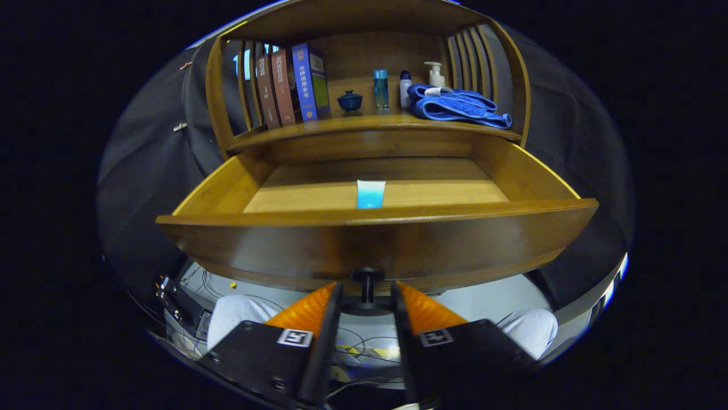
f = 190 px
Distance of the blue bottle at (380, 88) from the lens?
Approximately 38.9 centimeters.
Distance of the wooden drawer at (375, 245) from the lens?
Approximately 11.5 centimeters.
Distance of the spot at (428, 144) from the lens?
Approximately 37.9 centimeters.
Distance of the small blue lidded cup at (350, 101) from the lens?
Approximately 39.7 centimeters.
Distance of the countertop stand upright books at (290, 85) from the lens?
Approximately 31.8 centimeters.
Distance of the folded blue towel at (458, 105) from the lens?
Approximately 23.8 centimeters.
